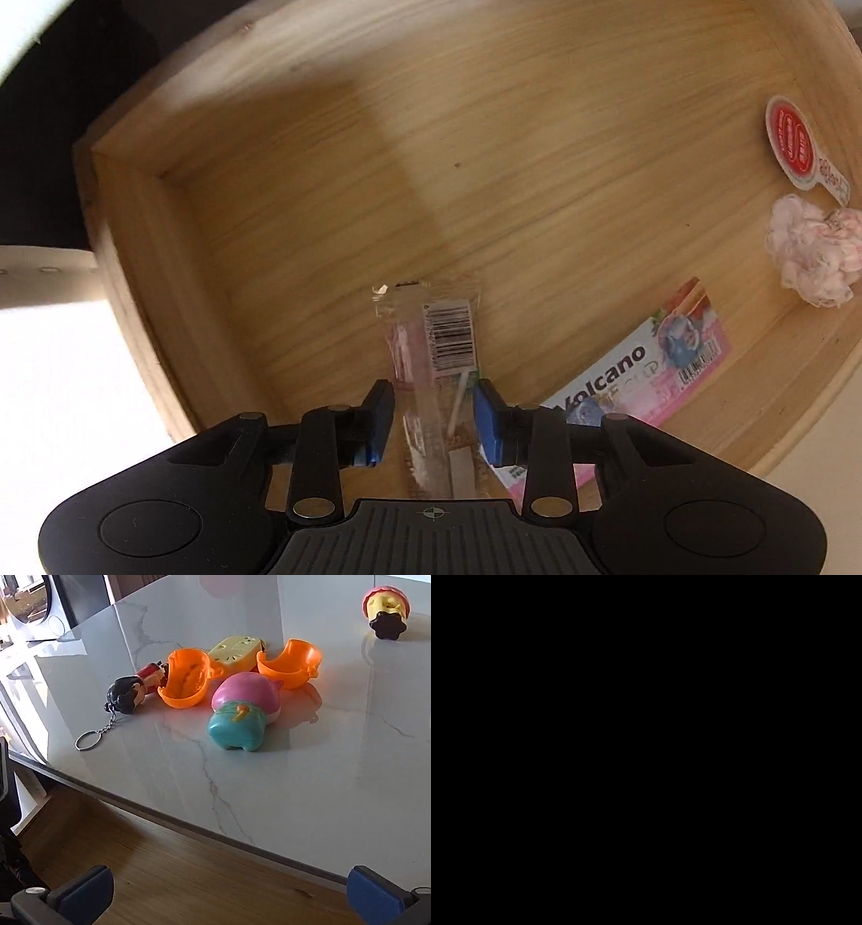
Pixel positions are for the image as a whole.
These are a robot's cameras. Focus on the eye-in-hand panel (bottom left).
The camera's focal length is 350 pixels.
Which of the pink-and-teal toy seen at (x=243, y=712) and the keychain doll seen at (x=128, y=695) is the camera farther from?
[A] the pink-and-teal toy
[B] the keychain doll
B
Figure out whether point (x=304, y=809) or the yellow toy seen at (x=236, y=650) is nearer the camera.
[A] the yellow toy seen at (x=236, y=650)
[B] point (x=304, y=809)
B
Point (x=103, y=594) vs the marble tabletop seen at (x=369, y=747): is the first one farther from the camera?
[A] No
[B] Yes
B
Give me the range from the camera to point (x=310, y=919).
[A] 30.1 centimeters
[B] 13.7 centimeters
A
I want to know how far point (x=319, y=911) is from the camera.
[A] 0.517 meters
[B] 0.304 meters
B
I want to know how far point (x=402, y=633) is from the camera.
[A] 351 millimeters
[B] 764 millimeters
A
